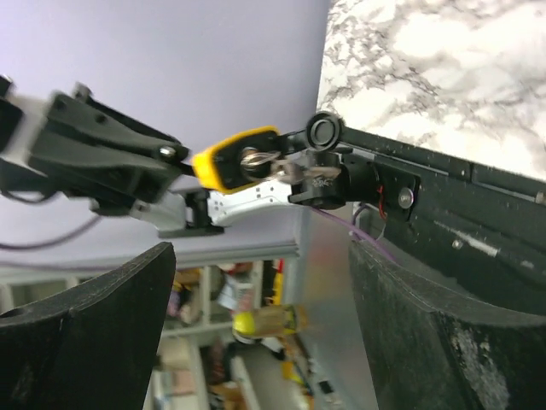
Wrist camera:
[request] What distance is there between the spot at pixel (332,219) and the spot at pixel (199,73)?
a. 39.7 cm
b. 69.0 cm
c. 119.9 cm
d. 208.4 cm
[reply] a. 39.7 cm
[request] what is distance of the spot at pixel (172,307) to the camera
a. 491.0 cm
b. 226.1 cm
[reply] b. 226.1 cm
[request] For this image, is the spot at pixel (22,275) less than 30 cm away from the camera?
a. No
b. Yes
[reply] a. No
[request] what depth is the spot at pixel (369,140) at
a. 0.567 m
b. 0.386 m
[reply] a. 0.567 m
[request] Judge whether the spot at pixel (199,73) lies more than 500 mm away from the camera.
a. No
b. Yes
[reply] b. Yes
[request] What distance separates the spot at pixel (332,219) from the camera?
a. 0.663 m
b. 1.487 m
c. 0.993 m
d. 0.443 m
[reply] a. 0.663 m
